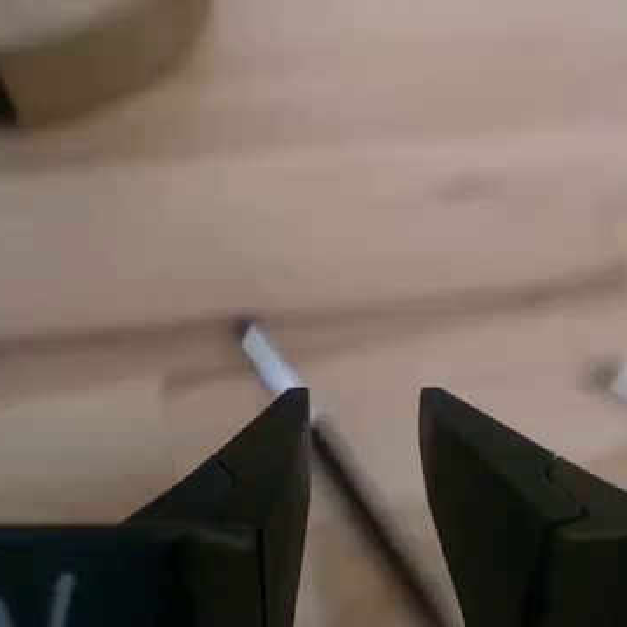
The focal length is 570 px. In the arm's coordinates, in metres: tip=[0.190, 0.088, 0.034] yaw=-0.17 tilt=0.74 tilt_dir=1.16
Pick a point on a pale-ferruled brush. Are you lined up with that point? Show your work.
Pale-ferruled brush: pixel (276, 370)
Where the gripper would land if lowered straight down: (313, 451)
Gap right in the image ~ -0.011 m
Gap up in the image ~ 0.023 m
Image right, in the arm's axes = (cos(yaw), sin(yaw)) = (cos(-0.17), sin(-0.17)) = (0.986, -0.169)
Image up, in the arm's axes = (-sin(yaw), cos(yaw)) = (0.169, 0.986)
Move = gap right * image right + gap up * image up = -0.011 * (0.986, -0.169) + 0.023 * (0.169, 0.986) = (-0.007, 0.025) m
New position = tip + move = (0.190, 0.088) + (-0.007, 0.025) = (0.183, 0.113) m
Length of the move = sqrt((-0.007)**2 + 0.025**2) = 0.026 m
Lined up (within 0.02 m)? 0.026 >= 0.02, so no
